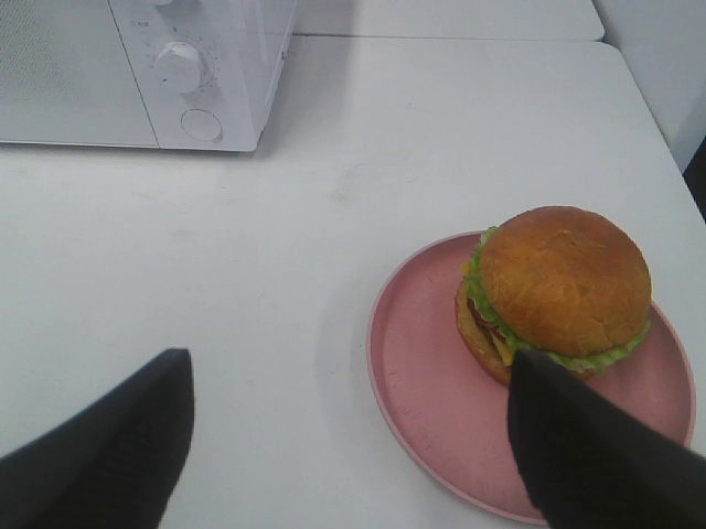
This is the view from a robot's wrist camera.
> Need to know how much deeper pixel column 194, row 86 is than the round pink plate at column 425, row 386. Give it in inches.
3.2 inches
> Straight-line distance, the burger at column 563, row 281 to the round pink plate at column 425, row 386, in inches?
4.7 inches
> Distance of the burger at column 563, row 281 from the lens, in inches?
12.1 inches
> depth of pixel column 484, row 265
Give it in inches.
13.5 inches
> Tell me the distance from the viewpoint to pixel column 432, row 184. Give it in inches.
20.1 inches
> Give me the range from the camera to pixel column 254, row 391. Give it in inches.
14.7 inches
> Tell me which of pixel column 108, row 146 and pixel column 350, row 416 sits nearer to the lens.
Pixel column 350, row 416
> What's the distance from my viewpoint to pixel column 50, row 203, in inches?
19.6 inches
